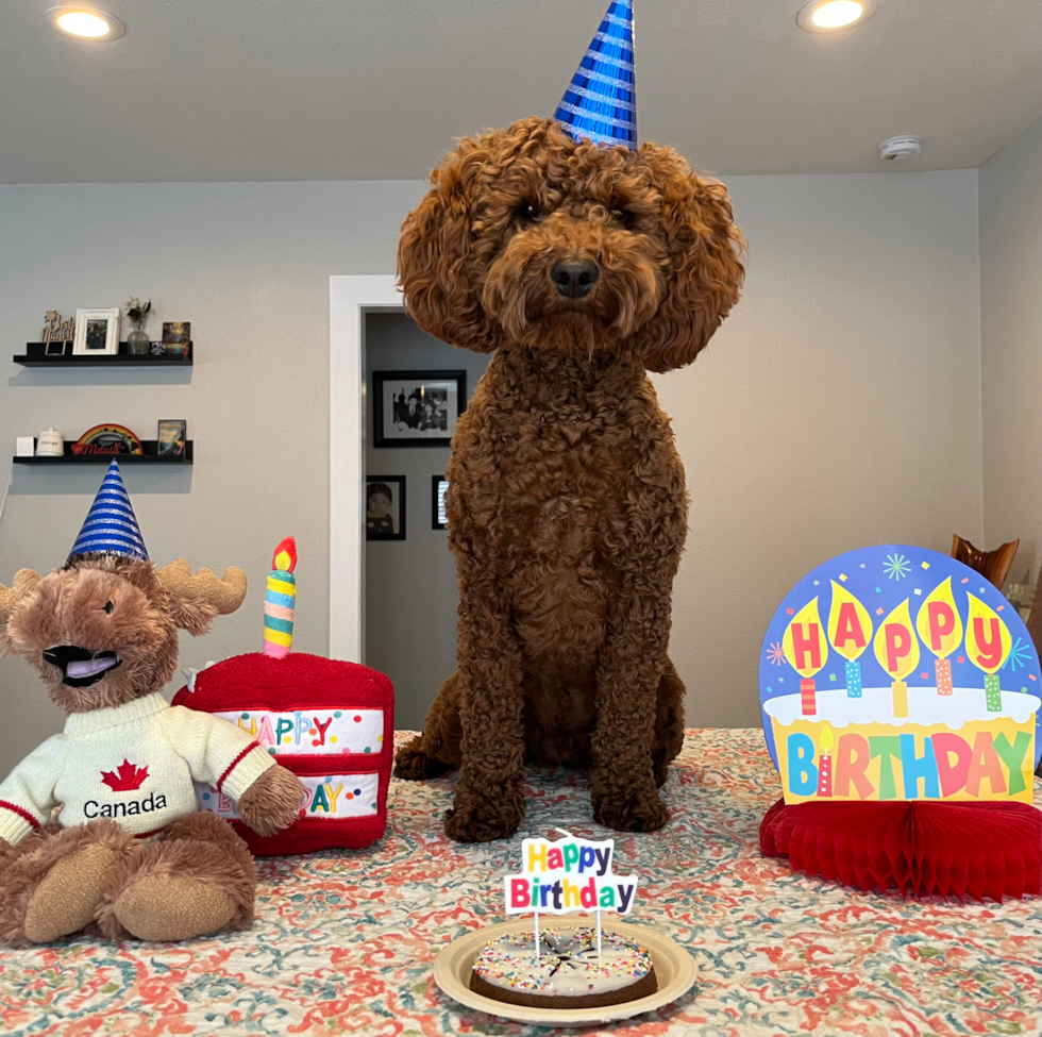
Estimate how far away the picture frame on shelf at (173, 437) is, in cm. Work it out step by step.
Opposite edges: (172, 419), (172, 459)
True size ~ 14.8 cm
Size in pixels = 459 - 419 = 40 px
Focal length ~ 910 px
Depth = focal length * true size / size in pixels = 910 * 14.8 / 40 = 336.7 cm
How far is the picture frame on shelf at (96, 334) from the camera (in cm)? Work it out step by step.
Opposite edges: (96, 308), (96, 355)
True size ~ 17.3 cm
Size in pixels = 355 - 308 = 47 px
Depth = focal length * true size / size in pixels = 910 * 17.3 / 47 = 335.0 cm
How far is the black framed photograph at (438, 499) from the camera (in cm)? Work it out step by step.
Opposite edges: (440, 475), (439, 529)
True size ~ 27.0 cm
Size in pixels = sqrt((440 - 439)**2 + (529 - 475)**2) = 54 px
Depth = focal length * true size / size in pixels = 910 * 27.0 / 54 = 455.0 cm
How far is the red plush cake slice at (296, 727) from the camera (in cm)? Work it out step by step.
Opposite edges: (172, 703), (394, 703)
True size ~ 27.3 cm
Size in pixels = 394 - 172 = 222 px
Depth = focal length * true size / size in pixels = 910 * 27.3 / 222 = 111.9 cm
